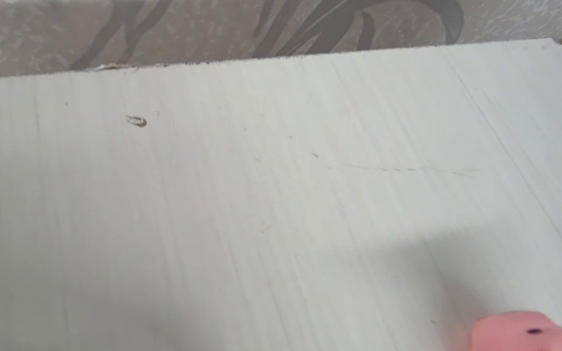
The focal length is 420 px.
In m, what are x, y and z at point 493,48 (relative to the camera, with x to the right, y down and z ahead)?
(0.092, -0.053, 0.223)

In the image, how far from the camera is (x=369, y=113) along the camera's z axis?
0.576 feet

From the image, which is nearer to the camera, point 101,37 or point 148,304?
point 148,304

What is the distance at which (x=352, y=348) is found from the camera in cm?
12.6

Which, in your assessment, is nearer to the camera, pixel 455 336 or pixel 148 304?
pixel 148 304

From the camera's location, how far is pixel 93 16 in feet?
1.024

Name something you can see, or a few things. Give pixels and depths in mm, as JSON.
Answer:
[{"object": "shelf", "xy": [38, 209], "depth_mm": 110}]

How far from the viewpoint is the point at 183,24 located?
0.360 meters

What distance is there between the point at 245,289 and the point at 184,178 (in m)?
0.038

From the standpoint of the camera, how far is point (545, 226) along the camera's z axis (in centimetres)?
17.7

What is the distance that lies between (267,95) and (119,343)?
98 mm

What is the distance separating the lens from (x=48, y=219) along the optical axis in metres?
0.110

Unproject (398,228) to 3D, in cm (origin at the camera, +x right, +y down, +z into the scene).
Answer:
(3.7, 1.7, 15.3)

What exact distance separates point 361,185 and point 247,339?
6.7cm

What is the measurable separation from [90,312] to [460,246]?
0.400 feet

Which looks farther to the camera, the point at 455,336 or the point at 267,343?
the point at 455,336

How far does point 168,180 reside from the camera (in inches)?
5.13

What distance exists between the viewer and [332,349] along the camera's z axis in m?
0.124
